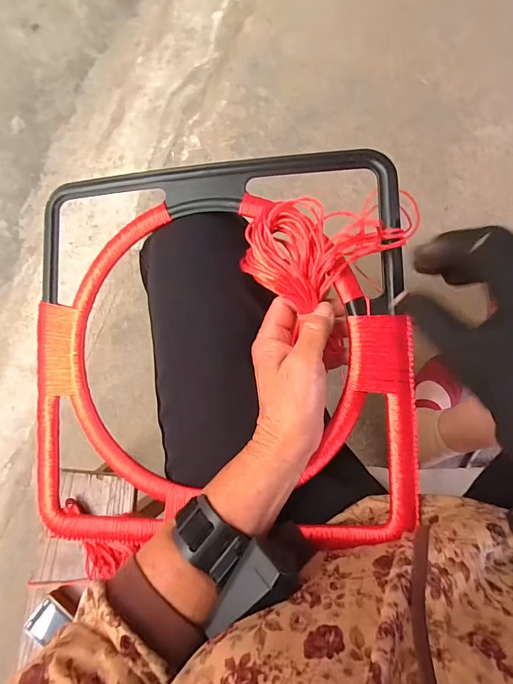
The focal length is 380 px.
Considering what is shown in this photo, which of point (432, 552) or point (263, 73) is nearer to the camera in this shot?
point (432, 552)

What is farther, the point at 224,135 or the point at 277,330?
the point at 224,135

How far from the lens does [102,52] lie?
1.022m

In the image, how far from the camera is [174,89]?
967 mm

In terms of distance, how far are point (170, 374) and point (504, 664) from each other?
0.924ft

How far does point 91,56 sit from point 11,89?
23.4 cm

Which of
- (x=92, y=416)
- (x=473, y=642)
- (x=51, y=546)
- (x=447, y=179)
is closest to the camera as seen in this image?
(x=473, y=642)

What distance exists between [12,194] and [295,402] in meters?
1.098

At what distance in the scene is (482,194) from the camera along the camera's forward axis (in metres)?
0.823

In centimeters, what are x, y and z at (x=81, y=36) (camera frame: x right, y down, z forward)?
(-47.1, -82.3, 102.6)

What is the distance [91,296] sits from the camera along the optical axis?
356mm

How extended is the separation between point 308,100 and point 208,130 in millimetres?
251

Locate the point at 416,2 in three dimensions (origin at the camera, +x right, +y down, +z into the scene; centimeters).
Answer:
(36.9, -78.1, 87.5)

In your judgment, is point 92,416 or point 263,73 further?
point 263,73

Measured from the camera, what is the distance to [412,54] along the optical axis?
2.836 ft

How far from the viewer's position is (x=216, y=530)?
0.864ft

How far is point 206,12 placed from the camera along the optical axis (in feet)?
3.174

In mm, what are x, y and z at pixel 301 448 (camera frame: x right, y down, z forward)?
(32, 76, 274)

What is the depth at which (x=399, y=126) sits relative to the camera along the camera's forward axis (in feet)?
2.812

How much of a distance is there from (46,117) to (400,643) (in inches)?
49.85

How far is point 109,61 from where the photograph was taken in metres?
1.014

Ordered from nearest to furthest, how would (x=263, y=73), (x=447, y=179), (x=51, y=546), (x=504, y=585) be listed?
(x=504, y=585)
(x=51, y=546)
(x=447, y=179)
(x=263, y=73)

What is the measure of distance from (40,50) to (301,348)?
125.9 cm
